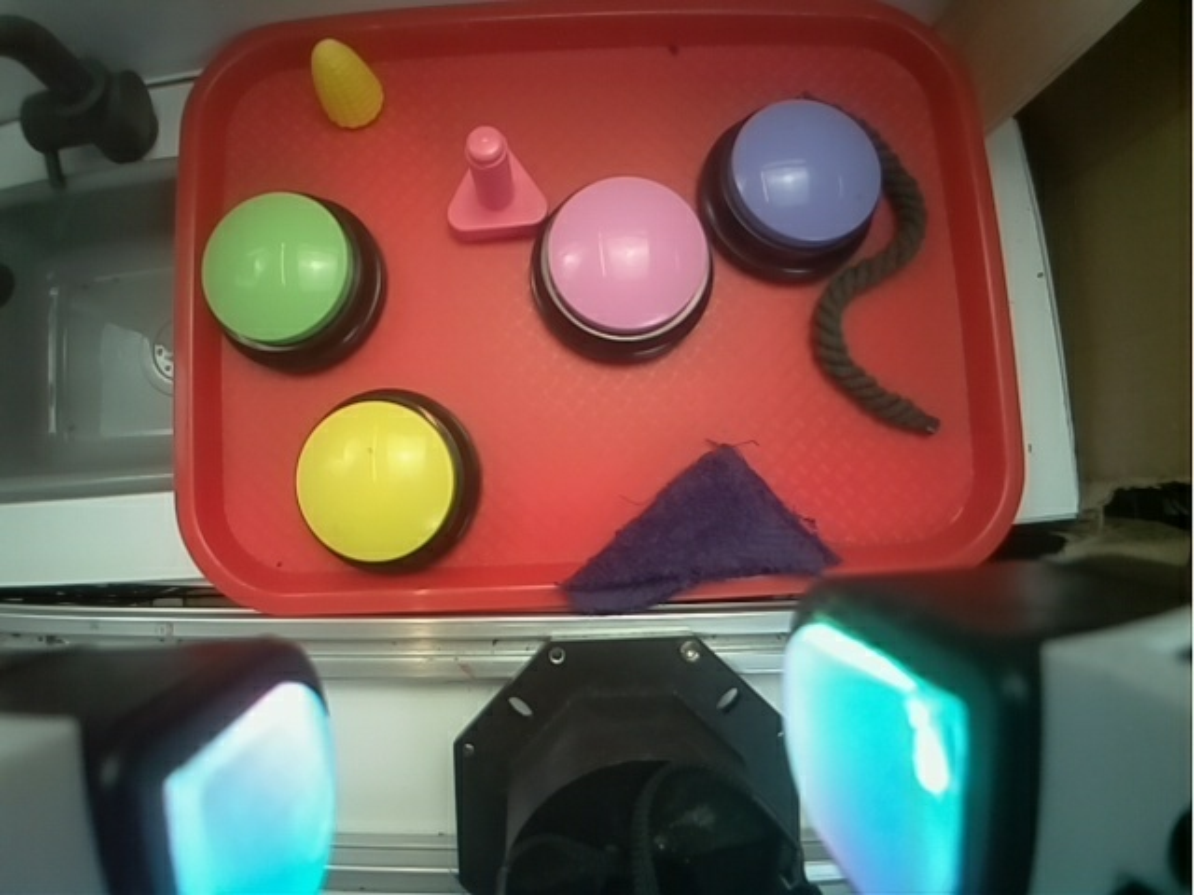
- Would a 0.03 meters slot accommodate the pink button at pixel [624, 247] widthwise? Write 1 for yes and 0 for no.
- 0
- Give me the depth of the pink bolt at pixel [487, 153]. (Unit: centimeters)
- ~24.9 centimeters
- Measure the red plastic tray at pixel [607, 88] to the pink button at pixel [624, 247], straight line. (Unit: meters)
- ~0.105 meters
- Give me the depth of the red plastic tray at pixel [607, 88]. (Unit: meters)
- ~0.308 meters
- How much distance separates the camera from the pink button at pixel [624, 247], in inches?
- ~10.6 inches
